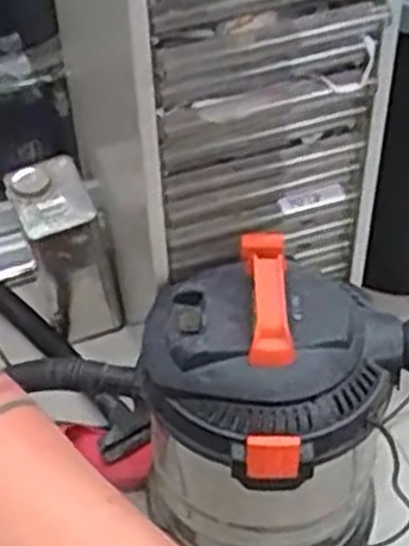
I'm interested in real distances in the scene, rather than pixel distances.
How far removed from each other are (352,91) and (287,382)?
33.9 centimetres

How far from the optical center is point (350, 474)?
0.971 meters

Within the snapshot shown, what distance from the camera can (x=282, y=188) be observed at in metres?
1.074

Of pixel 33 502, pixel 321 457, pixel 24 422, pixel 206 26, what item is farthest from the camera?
pixel 206 26

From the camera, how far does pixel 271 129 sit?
3.345ft

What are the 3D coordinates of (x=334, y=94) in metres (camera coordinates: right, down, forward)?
(0.138, -0.189, 0.989)

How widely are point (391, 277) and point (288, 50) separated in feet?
1.915

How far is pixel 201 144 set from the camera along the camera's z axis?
3.352 ft

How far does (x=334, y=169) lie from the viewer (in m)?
1.080

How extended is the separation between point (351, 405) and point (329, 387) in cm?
3.0

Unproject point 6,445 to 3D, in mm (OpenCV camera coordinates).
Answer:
(-86, 74, 380)

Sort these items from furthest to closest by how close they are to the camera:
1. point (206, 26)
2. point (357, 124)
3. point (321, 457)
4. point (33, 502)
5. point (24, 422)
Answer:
point (357, 124)
point (206, 26)
point (321, 457)
point (24, 422)
point (33, 502)

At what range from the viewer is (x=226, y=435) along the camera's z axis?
862mm

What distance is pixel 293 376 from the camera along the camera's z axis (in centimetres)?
86.7

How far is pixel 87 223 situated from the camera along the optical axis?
129.6 cm

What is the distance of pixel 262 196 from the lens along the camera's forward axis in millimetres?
1081

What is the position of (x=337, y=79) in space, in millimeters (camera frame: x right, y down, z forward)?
(139, -203, 980)

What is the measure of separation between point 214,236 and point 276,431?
31.3 centimetres

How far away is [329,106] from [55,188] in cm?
46.5

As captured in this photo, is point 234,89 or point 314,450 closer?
point 314,450

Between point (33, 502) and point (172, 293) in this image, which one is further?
point (172, 293)

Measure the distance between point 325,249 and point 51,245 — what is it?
14.90 inches

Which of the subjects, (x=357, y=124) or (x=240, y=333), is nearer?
(x=240, y=333)
